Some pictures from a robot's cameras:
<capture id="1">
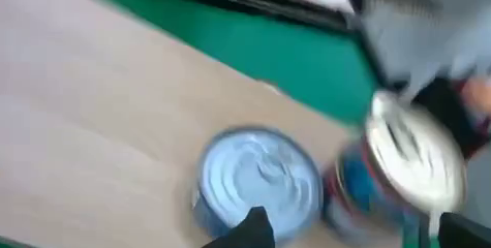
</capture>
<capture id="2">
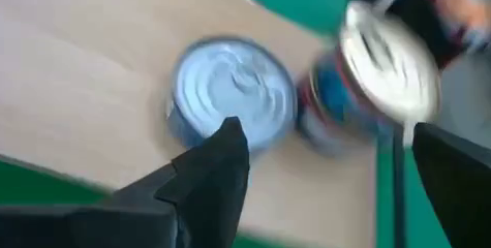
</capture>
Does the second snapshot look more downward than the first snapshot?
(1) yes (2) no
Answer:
1
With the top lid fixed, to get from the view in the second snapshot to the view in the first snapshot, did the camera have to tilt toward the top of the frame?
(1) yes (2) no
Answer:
1
